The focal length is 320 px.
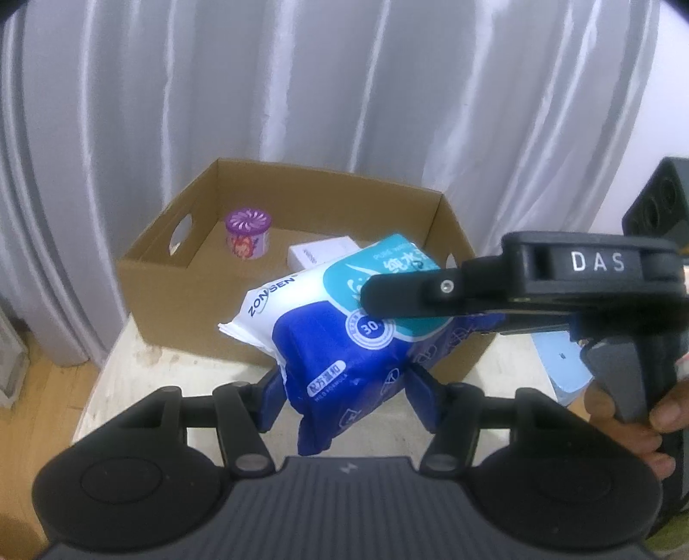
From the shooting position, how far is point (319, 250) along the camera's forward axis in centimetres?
41.8

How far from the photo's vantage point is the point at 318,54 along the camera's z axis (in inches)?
15.50

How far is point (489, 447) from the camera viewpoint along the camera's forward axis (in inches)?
10.79

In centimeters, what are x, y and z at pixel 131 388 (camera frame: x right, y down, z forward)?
(-21.2, 9.8, 25.4)

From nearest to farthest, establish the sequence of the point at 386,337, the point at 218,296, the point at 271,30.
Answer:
the point at 386,337 < the point at 218,296 < the point at 271,30

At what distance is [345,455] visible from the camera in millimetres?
259

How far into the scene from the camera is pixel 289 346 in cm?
12.0

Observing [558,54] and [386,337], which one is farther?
[558,54]

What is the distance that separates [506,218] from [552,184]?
145 millimetres

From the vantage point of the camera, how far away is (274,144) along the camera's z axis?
0.479 m

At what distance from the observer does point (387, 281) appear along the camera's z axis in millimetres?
112

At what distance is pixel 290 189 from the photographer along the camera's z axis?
1.467 feet

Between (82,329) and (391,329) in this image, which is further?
(82,329)

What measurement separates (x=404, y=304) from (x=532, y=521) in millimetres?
80

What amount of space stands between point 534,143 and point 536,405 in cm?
66.3

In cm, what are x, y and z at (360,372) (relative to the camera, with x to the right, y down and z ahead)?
(0.6, 3.0, 11.4)

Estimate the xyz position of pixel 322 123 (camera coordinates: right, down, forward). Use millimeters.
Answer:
(-38, -278, 486)

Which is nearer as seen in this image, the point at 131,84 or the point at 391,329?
the point at 391,329

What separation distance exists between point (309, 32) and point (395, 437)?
542 millimetres

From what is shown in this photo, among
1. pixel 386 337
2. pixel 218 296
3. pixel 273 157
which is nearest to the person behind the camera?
pixel 386 337

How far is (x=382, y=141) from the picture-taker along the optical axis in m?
0.532

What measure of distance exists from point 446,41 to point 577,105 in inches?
12.26

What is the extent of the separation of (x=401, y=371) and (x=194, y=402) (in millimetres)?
78
